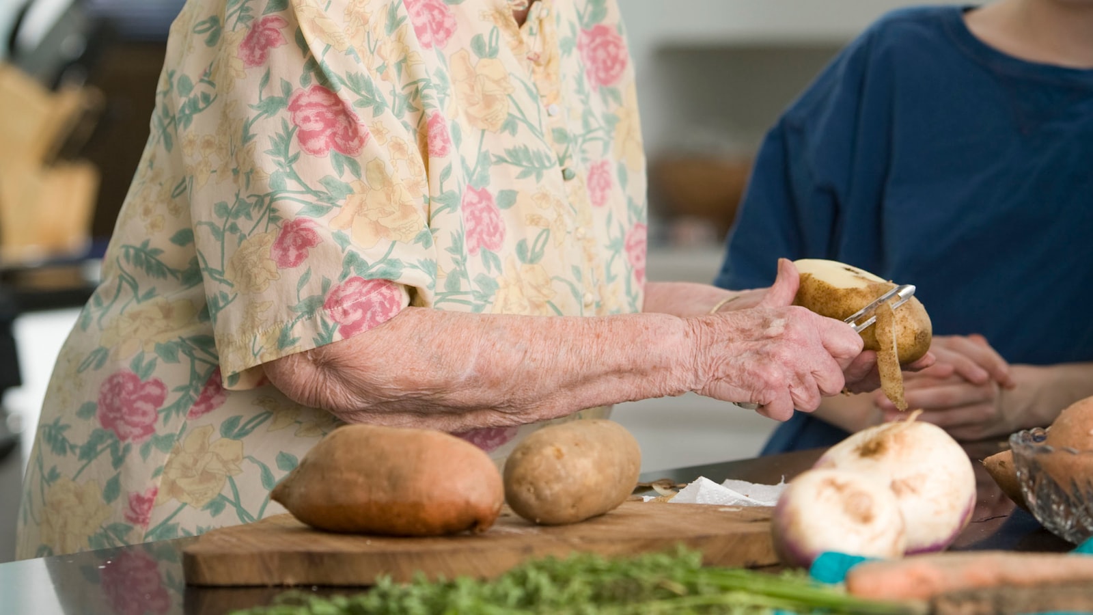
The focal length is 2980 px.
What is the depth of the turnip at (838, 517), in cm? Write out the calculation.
Edges: (772, 519), (903, 520)
Actual size ≈ 6.7 cm
Size in the image = sqrt((903 - 772)^2 + (520 - 519)^2) = 131 px
Depth = focal length * actual size / size in the image = 2980 * 6.7 / 131 = 152.4 cm
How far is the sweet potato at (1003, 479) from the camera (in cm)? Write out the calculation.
Edges: (1006, 450), (1022, 509)
Actual size ≈ 3.5 cm
Size in the image = sqrt((1022 - 1006)^2 + (509 - 450)^2) = 61 px
Depth = focal length * actual size / size in the image = 2980 * 3.5 / 61 = 171.0 cm
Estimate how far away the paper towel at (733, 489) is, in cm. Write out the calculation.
Edges: (678, 491), (781, 492)
Actual size ≈ 5.9 cm
Size in the image = sqrt((781 - 678)^2 + (492 - 491)^2) = 103 px
Depth = focal length * actual size / size in the image = 2980 * 5.9 / 103 = 170.7 cm
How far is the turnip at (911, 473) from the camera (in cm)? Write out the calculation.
Edges: (846, 438), (955, 538)
Actual size ≈ 7.7 cm
Size in the image = sqrt((955 - 846)^2 + (538 - 438)^2) = 148 px
Depth = focal length * actual size / size in the image = 2980 * 7.7 / 148 = 155.0 cm
